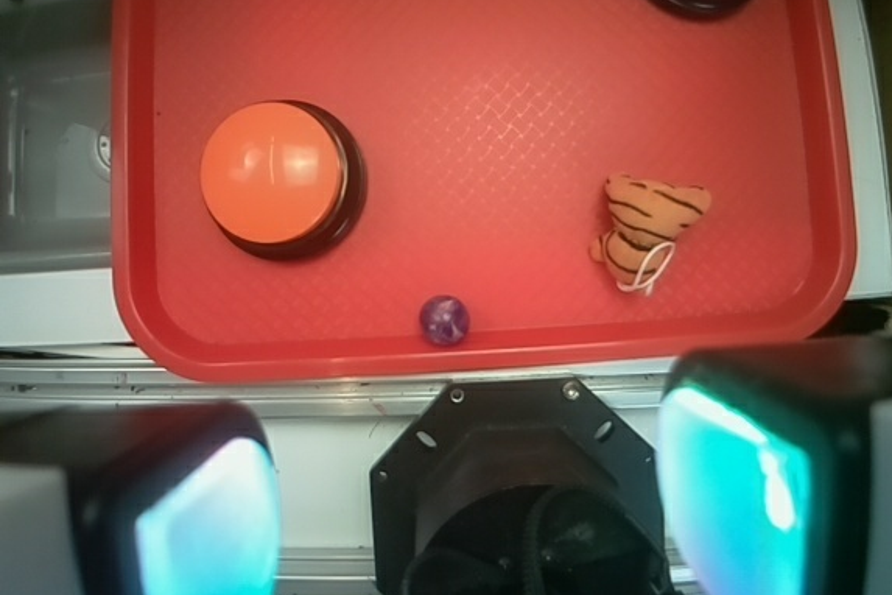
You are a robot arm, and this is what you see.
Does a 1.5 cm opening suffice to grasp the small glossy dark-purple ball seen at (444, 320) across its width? no
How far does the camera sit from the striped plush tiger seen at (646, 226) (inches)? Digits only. 9.8
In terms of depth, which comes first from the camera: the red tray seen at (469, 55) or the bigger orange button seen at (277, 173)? bigger orange button
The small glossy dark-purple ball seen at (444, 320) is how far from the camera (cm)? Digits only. 26.2
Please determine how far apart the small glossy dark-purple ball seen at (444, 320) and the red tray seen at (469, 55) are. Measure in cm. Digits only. 14.6
